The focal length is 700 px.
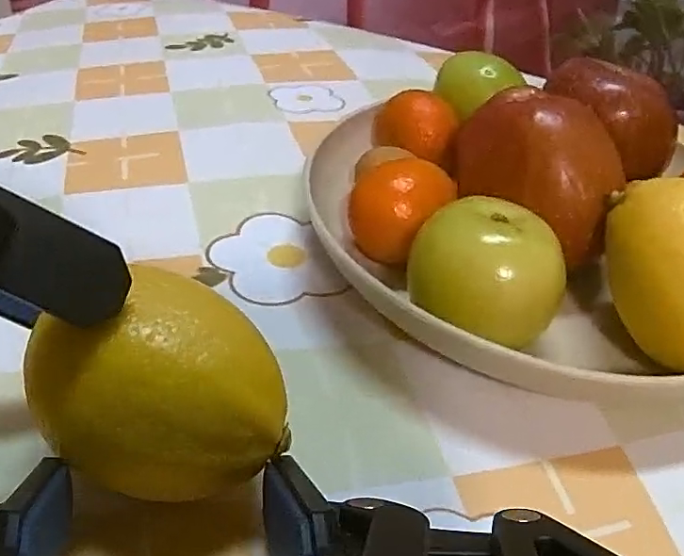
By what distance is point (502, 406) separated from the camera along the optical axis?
0.668ft

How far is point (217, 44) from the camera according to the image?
1.469 ft

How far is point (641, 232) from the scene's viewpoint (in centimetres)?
19.5

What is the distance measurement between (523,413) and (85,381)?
0.131m

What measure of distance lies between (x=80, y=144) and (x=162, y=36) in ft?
0.562

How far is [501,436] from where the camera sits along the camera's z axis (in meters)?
0.195

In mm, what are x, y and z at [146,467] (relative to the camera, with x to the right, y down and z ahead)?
(-36, 36, 124)

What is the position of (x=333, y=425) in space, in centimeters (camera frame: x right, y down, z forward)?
(-0.2, 4.1, 19.5)

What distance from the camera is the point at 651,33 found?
974 millimetres

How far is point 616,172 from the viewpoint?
0.726 ft

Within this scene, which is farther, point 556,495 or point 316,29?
point 316,29

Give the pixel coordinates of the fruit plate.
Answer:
(333, 221)

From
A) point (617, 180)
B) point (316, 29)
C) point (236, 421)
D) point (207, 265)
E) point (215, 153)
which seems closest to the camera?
point (236, 421)

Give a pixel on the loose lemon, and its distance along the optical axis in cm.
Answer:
[155, 384], 12.1 cm

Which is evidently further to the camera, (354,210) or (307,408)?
(354,210)

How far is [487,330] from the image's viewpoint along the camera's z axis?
0.192 metres

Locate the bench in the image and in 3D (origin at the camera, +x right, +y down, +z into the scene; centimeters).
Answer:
(106, 118), at (-12.2, -8.6, 35.1)

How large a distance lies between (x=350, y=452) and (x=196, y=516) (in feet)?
0.149

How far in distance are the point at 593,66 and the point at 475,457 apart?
0.177 metres

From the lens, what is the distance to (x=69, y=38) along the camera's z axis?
46.3cm
